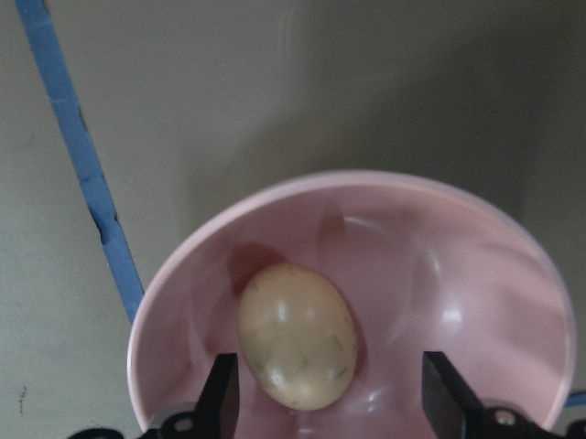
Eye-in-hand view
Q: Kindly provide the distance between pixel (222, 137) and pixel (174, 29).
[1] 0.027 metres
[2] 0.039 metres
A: [2] 0.039 metres
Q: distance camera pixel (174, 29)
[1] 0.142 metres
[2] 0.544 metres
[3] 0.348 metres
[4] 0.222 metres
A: [1] 0.142 metres
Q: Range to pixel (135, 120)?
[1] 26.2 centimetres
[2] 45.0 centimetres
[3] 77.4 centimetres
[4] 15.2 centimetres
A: [4] 15.2 centimetres
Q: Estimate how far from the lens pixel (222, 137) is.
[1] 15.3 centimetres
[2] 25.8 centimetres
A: [1] 15.3 centimetres
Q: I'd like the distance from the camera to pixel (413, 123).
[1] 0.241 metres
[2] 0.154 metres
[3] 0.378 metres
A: [2] 0.154 metres
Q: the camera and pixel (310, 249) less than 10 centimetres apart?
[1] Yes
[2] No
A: [2] No
